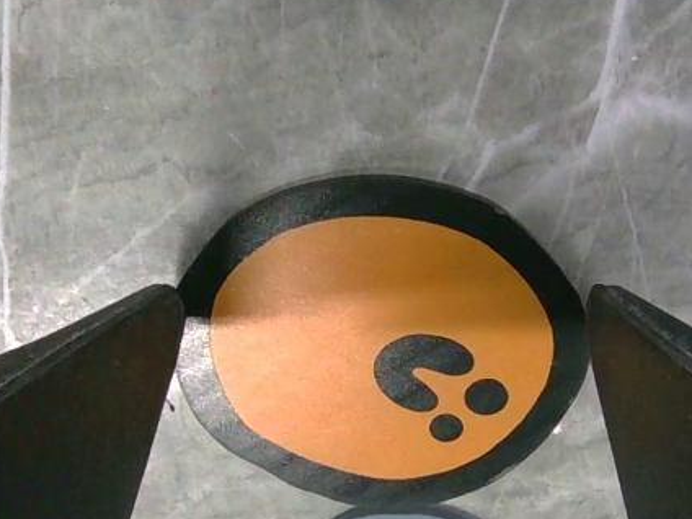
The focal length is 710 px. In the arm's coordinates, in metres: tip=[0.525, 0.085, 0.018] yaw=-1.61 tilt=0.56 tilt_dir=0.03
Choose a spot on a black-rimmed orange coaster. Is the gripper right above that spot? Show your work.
Black-rimmed orange coaster: at (382, 343)
Going straight down, the gripper lands at: (384, 289)
Gap right in the image ~ 0.000 m
Gap up in the image ~ -0.013 m
Image right, in the arm's axes = (cos(yaw), sin(yaw)) = (cos(-1.61), sin(-1.61)) = (-0.039, -0.999)
Image up, in the arm's axes = (-sin(yaw), cos(yaw)) = (0.999, -0.039)
Move = gap right * image right + gap up * image up = 0.000 * (-0.039, -0.999) + (-0.013) * (0.999, -0.039) = (-0.013, 0.001) m
Target = tip + move = (0.525, 0.085) + (-0.013, 0.001) = (0.512, 0.086) m
Length of the move = sqrt((-0.013)**2 + 0.001**2) = 0.013 m
Lined up (within 0.02 m)? 0.013 < 0.02, so yes
